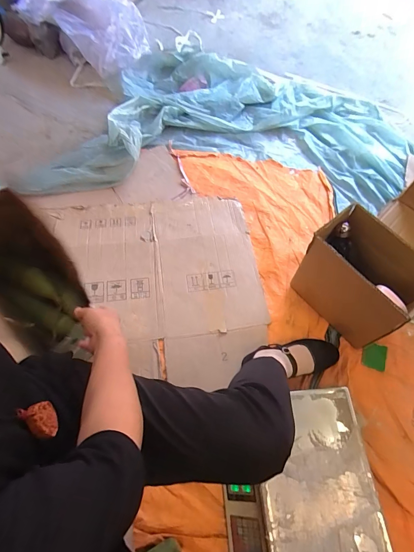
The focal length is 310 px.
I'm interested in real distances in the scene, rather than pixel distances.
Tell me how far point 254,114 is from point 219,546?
1416 mm

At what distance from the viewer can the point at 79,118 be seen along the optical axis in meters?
1.318

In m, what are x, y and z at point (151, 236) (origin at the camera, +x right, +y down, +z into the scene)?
(-0.177, -0.126, 1.003)

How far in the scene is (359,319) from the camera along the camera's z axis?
76.5cm

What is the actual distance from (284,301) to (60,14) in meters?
1.517

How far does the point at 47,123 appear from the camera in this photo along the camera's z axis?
1.276 m

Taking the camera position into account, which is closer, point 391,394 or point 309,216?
point 391,394

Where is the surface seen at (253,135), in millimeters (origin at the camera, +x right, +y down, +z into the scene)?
(187, -568, 1287)

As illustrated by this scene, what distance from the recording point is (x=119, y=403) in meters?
0.351

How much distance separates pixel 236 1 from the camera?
1955 mm

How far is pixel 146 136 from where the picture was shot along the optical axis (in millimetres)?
1195

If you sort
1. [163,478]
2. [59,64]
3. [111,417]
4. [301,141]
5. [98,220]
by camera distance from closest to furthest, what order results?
[111,417]
[163,478]
[98,220]
[301,141]
[59,64]

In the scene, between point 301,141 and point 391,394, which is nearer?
point 391,394

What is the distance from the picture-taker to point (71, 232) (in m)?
1.012

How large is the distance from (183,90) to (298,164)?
58.1cm

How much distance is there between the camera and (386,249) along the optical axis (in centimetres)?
76.3

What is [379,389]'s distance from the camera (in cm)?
80.9

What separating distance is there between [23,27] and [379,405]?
2.063 metres

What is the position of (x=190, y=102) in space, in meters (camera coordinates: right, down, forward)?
(-0.067, -0.708, 1.308)

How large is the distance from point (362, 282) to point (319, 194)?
55.3cm

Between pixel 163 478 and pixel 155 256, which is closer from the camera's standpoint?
pixel 163 478

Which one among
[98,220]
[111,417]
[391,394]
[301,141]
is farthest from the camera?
[301,141]

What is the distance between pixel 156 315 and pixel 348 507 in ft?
2.002
